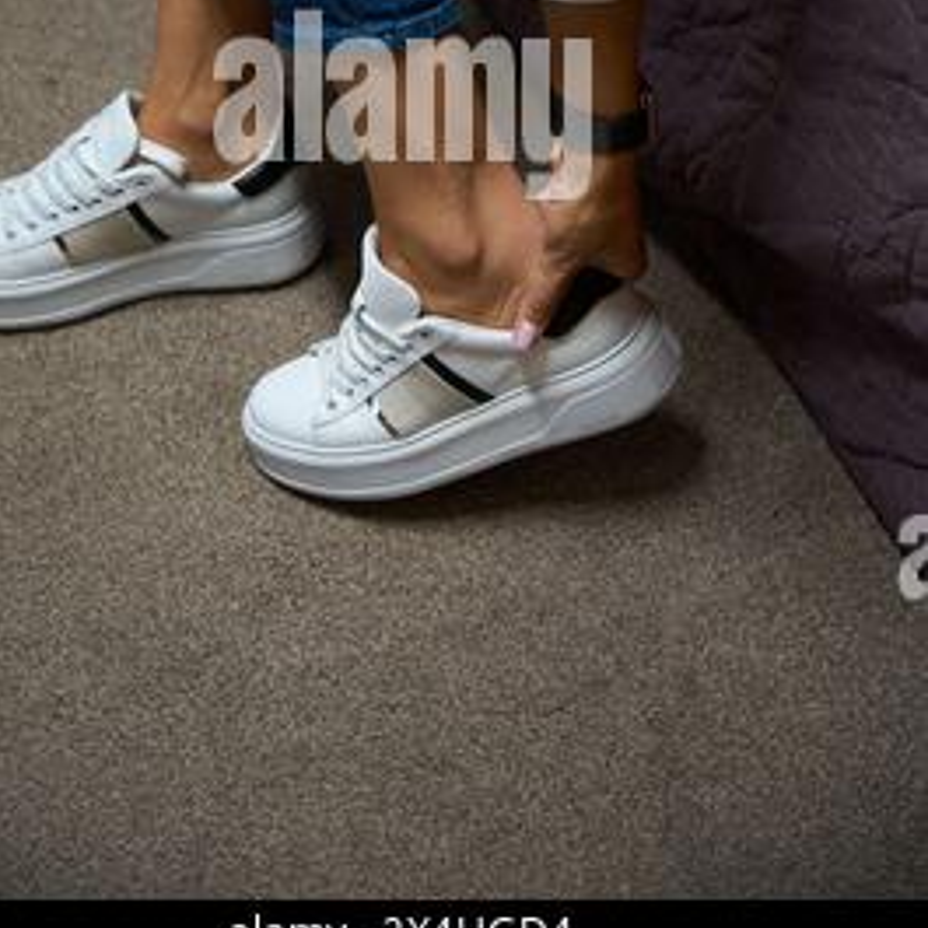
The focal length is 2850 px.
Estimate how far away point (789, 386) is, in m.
1.807
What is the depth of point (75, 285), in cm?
183.1
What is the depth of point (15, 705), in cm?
164.1
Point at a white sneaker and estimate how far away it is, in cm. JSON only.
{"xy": [453, 390], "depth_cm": 168.8}
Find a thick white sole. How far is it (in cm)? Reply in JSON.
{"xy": [485, 425], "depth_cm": 170.5}
